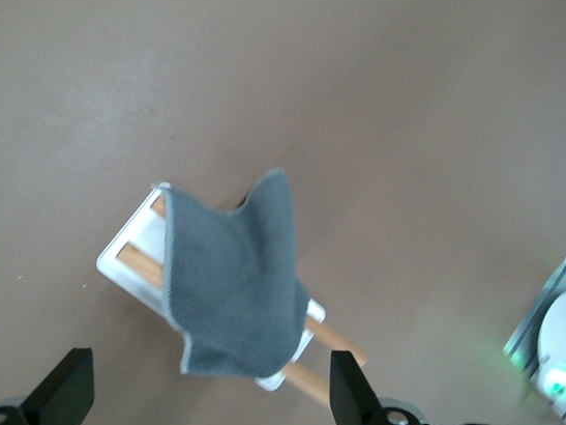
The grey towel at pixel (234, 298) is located 129 millimetres from the end effector's fingertips.
